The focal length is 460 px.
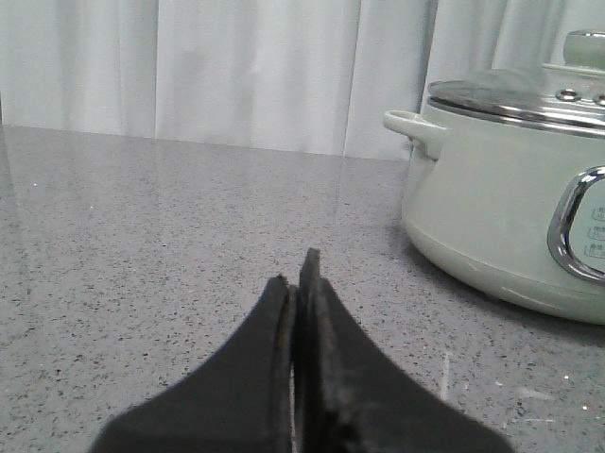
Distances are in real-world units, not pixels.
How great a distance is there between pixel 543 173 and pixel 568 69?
11.3 centimetres

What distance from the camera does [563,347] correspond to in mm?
293

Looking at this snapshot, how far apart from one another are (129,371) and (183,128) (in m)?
0.585

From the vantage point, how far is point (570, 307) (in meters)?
0.300

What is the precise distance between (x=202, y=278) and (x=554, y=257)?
9.26 inches

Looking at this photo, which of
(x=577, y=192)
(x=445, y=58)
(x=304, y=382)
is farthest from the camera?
(x=445, y=58)

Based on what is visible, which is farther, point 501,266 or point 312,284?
point 501,266

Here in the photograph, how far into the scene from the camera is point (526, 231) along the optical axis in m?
0.298

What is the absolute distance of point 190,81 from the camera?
74.4 cm

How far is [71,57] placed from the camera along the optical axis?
0.732 m

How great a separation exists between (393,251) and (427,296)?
8.0 cm

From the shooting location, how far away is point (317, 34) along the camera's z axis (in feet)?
2.373

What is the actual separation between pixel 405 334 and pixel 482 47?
23.21 inches

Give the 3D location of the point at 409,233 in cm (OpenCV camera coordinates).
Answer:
(8.9, 2.3, 38.8)

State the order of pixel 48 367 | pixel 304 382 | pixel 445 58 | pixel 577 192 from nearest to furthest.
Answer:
pixel 304 382 < pixel 48 367 < pixel 577 192 < pixel 445 58

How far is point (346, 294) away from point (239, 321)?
0.272 ft

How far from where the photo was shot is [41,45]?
28.56 inches

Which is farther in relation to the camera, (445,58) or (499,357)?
(445,58)

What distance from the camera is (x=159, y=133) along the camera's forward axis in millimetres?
776

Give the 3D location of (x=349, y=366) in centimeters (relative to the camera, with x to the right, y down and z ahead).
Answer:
(0.8, 2.6, 7.6)

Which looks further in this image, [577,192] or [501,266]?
[501,266]

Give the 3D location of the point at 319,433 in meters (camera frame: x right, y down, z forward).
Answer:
(0.003, 0.035, 0.071)

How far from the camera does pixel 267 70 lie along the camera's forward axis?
2.445ft
